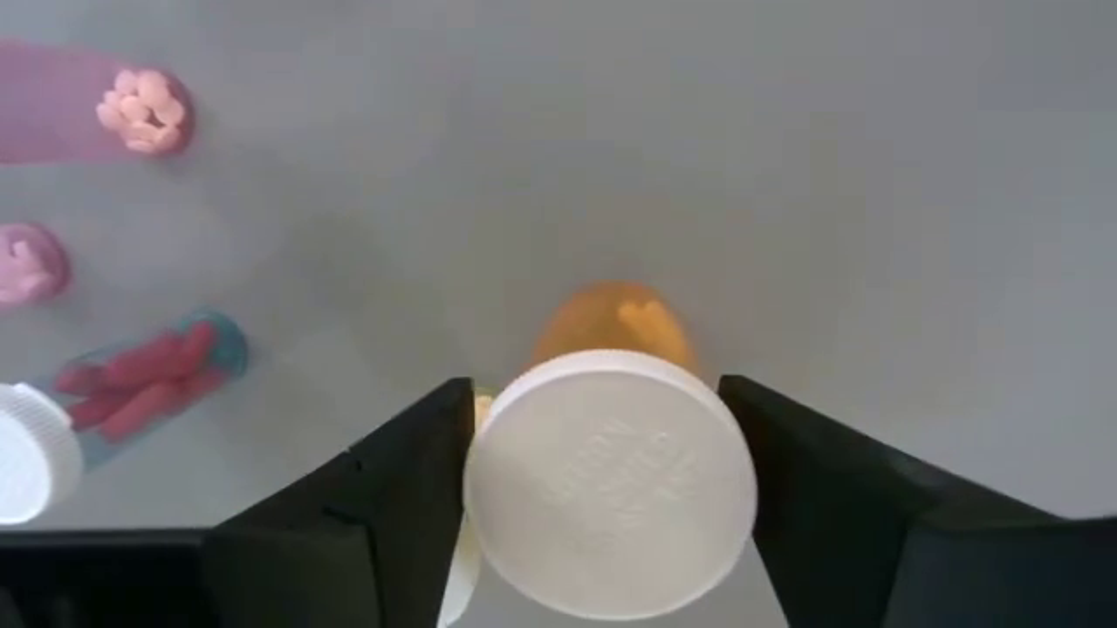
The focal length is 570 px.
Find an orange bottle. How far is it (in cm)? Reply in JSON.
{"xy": [609, 471], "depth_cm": 8.3}
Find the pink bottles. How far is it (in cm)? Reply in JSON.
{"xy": [121, 114], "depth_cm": 14.1}
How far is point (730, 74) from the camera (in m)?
0.129
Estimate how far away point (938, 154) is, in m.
0.129
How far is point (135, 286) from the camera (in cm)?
16.2
